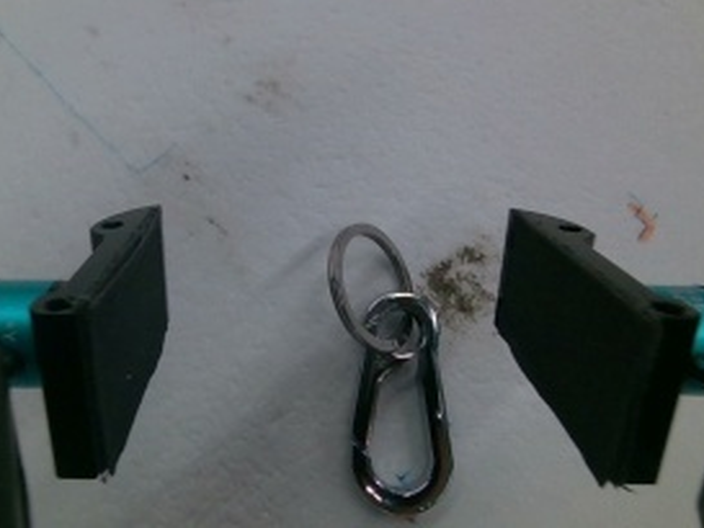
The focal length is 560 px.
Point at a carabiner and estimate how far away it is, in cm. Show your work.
Pixel: (408, 500)
Opposite edges: (357, 404), (444, 404)
Size in the image = 444 - 357 = 87 px
Real size ~ 2.1 cm
Depth = focal length * real size / size in the image = 560 * 2.1 / 87 = 13.5 cm
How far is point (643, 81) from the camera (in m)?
0.166
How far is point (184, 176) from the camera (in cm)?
15.0
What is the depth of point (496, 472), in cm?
13.3
